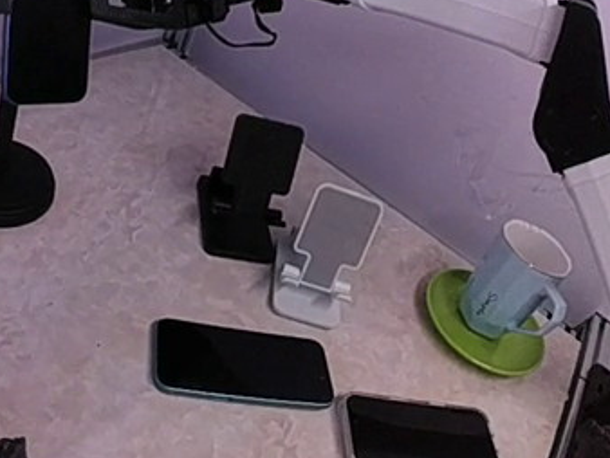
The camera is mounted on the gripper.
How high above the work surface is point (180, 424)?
Roughly 0.0 centimetres.
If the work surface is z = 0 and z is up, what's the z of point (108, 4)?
Roughly 21.1 centimetres.
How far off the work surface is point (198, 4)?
Roughly 22.1 centimetres.
